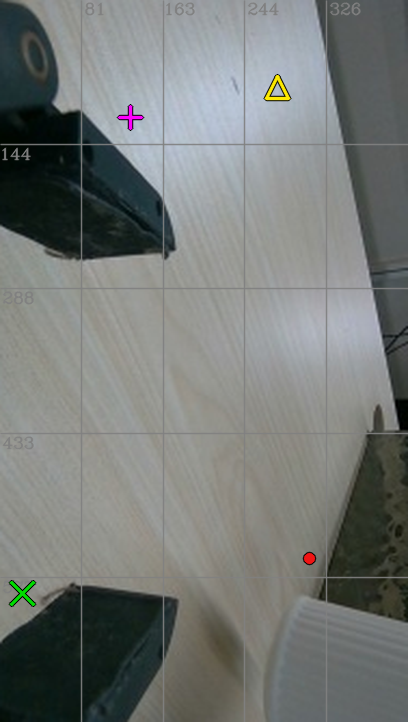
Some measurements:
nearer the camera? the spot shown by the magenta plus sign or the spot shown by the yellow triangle the spot shown by the magenta plus sign
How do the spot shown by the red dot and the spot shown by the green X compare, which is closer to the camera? the spot shown by the green X
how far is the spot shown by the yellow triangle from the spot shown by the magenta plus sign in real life about 18.9 centimetres
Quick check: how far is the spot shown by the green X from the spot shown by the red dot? about 27.3 centimetres
